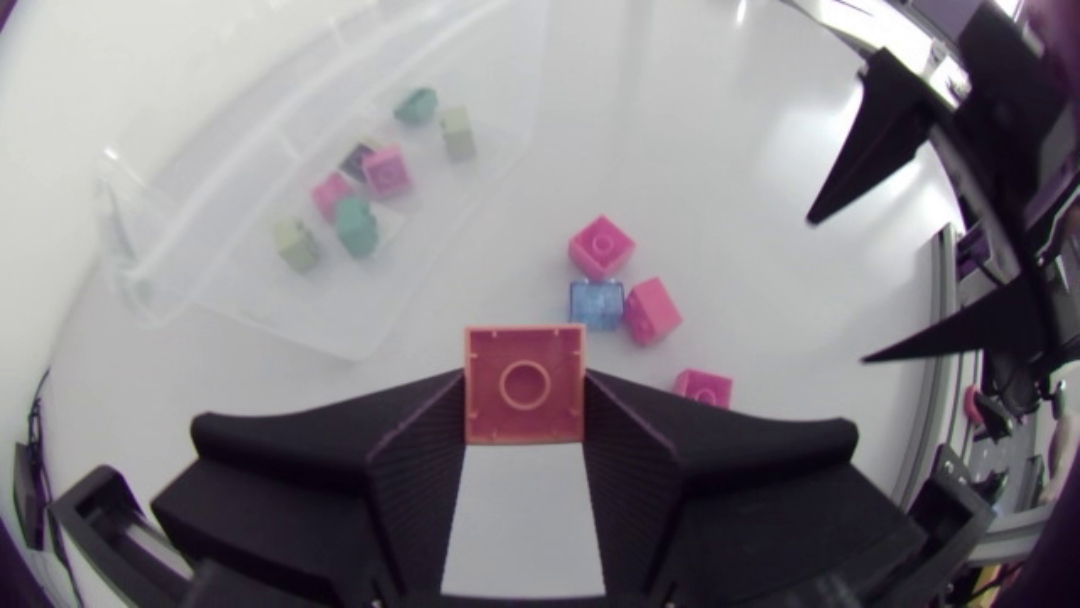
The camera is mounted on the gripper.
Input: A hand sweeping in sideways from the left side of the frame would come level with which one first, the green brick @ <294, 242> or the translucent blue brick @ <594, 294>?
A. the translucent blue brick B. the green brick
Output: B
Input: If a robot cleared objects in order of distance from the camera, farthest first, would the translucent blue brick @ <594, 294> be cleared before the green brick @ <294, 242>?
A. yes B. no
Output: A
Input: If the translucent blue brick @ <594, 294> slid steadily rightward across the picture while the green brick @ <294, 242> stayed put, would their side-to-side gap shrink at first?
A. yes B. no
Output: B
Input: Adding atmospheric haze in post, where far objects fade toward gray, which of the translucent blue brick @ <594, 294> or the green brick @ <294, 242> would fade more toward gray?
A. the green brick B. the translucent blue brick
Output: B
